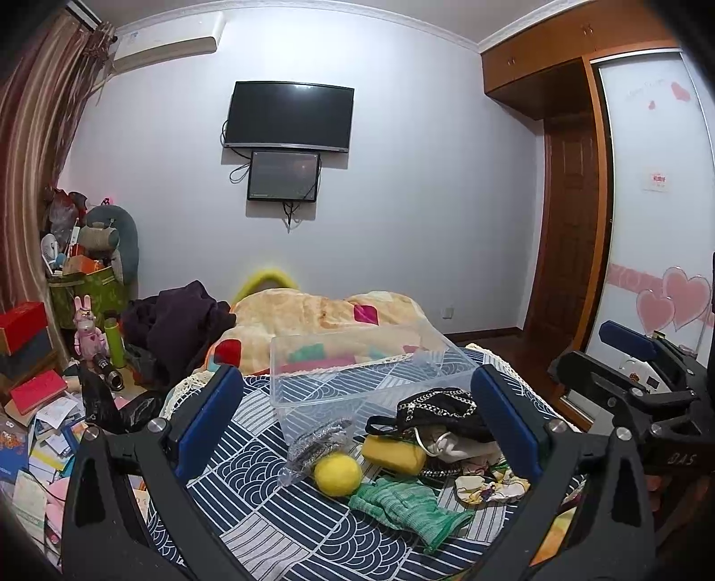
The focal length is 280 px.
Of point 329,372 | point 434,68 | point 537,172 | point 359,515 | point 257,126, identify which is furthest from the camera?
point 537,172

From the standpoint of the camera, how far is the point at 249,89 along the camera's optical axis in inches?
46.75

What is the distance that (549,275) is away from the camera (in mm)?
1911

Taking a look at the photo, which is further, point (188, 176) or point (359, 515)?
point (188, 176)

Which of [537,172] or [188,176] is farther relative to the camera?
[537,172]

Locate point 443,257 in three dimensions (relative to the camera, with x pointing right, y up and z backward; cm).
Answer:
(60.0, 22.7, -187.3)

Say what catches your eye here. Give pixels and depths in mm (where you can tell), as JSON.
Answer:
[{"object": "black chained bag", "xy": [440, 411], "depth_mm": 234}, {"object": "yellow sponge", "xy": [393, 454], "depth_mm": 235}, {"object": "yellow ball", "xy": [338, 473], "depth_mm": 215}, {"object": "clear plastic bin", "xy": [357, 380]}, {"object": "folded quilt", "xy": [321, 313], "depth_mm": 872}, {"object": "floral cloth", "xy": [489, 486], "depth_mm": 198}]

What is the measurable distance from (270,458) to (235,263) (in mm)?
1458

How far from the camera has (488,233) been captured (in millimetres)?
1926

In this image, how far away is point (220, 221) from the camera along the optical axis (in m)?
1.43

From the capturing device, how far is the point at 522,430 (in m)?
0.07

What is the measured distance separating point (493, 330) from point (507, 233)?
0.85 m

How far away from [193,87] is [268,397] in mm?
1842

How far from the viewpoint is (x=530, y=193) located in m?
1.95

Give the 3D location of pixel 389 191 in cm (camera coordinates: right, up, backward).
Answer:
(19.6, 61.2, -164.7)

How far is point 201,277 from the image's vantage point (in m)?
1.48

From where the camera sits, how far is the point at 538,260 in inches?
80.52

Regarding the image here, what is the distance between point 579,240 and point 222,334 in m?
2.30
